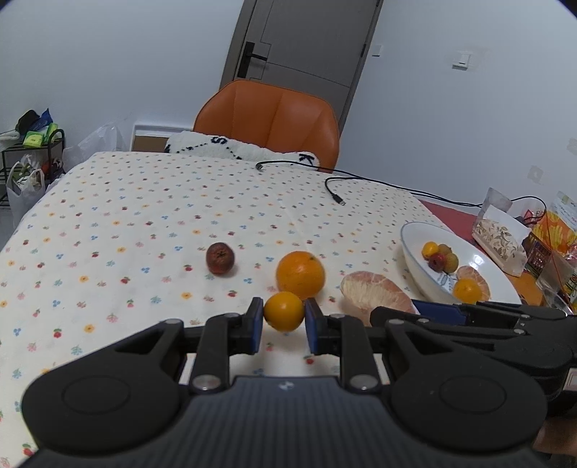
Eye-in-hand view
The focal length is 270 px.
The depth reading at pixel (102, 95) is 1.163 m.
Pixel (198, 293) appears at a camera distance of 0.199 m.
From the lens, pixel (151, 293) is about 0.184 m away.
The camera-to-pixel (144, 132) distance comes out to 1.374 m.
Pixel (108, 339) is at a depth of 0.138 m.
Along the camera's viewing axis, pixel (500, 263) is 0.424 m out.
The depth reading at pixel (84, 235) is 0.207 m.
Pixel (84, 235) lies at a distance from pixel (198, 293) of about 0.137 m.
